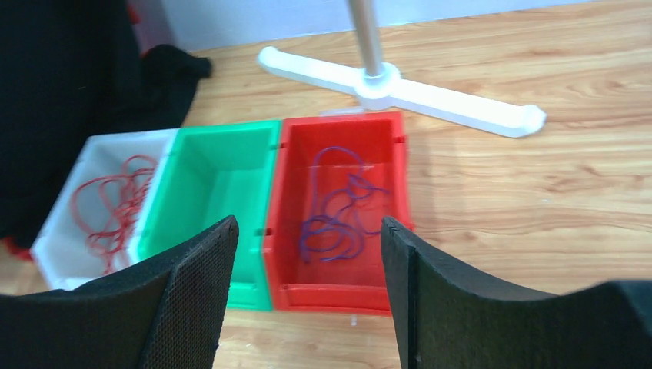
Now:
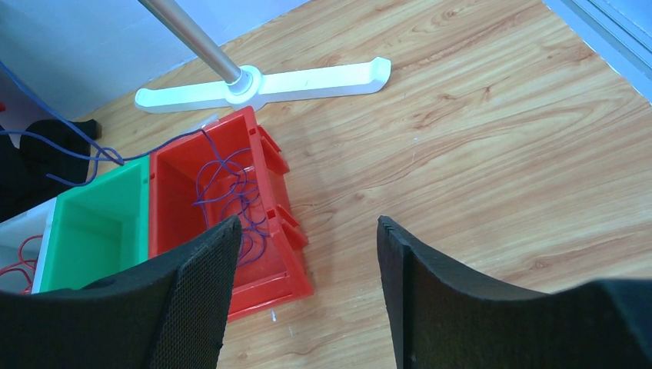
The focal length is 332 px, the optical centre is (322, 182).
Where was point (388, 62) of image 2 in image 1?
[542, 114]
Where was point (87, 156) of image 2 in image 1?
[194, 92]
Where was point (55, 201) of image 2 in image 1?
[176, 132]
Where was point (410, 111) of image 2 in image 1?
[546, 170]
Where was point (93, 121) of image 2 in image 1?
[206, 60]
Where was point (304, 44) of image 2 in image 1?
[445, 60]
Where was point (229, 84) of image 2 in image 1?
[368, 77]
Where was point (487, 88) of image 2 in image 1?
[639, 177]
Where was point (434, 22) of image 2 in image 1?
[595, 87]
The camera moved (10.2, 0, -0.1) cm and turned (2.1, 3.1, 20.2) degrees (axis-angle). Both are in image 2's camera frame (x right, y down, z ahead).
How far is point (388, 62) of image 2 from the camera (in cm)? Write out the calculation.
Match in image 1: (542, 114)
Lens distortion: small
Without the rotation = (542, 114) rotated by (-2.1, -3.1, -20.2) degrees = (482, 63)
Shift in x = 482 − 388 = 94 px
Pixels from centre = 482 − 322 = 160 px
Depth = (focal length × move right − pixels from centre × move ahead) ÷ shift = (332 × 10.2 − 160 × (-0.1)) ÷ 94 = (3386.4 − (-16)) ÷ 94 = 3402.4 ÷ 94 = 36.2 cm
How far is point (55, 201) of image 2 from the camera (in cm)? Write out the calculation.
Match in image 1: (176, 132)
Lens distortion: small
Without the rotation = (176, 132) rotated by (-2.1, -3.1, -20.2) degrees = (148, 201)
Shift in x = 148 − 55 = 93 px
Pixels from centre = 148 − 322 = -174 px
Depth = (focal length × move right − pixels from centre × move ahead) ÷ shift = (332 × 10.2 − (-174) × (-0.1)) ÷ 93 = (3386.4 − 17.4) ÷ 93 = 3369 ÷ 93 = 36.2 cm
